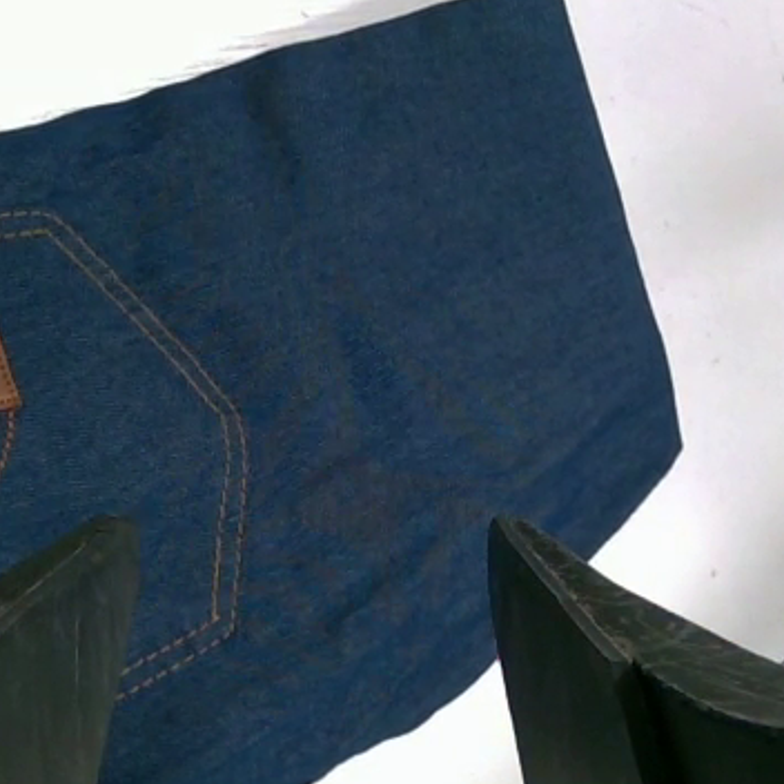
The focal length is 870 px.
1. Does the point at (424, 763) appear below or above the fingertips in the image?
below
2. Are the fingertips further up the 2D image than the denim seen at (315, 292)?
no
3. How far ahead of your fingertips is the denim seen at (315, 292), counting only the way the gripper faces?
14.2 centimetres
